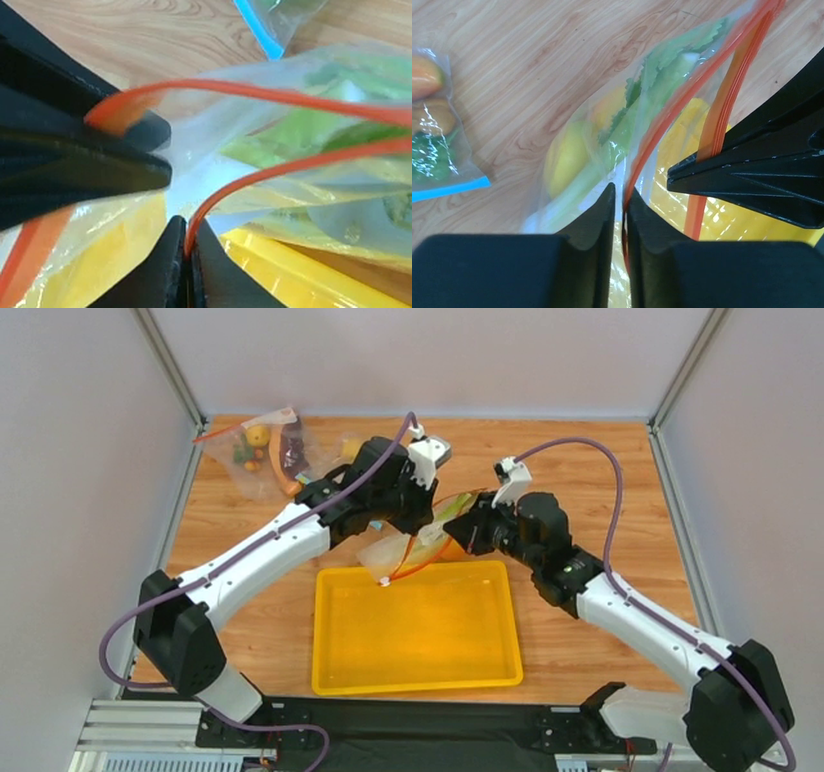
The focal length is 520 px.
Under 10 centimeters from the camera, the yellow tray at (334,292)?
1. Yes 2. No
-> 2.
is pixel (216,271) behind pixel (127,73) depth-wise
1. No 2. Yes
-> 1.
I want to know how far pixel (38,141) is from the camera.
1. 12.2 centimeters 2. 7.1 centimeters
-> 1.
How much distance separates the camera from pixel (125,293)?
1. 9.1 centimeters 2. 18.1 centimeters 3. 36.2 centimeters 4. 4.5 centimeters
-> 1.
